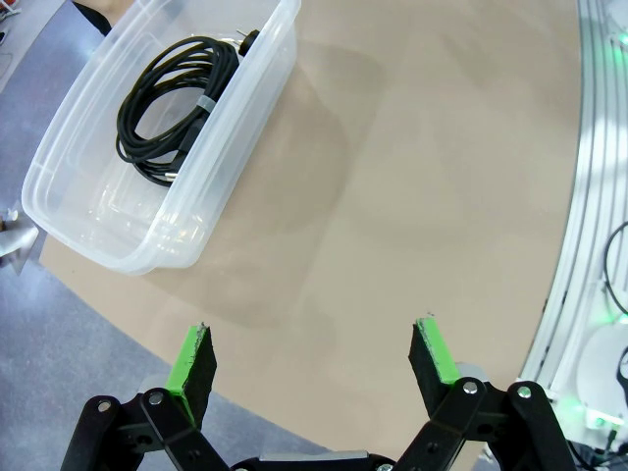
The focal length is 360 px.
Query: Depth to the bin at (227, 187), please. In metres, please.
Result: Roughly 0.351 m.
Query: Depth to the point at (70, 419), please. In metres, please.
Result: Roughly 1.279 m.
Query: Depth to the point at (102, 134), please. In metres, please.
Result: Roughly 0.365 m.
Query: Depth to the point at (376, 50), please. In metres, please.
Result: Roughly 0.387 m.
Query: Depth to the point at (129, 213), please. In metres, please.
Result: Roughly 0.376 m.
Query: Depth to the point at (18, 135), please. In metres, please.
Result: Roughly 1.722 m.
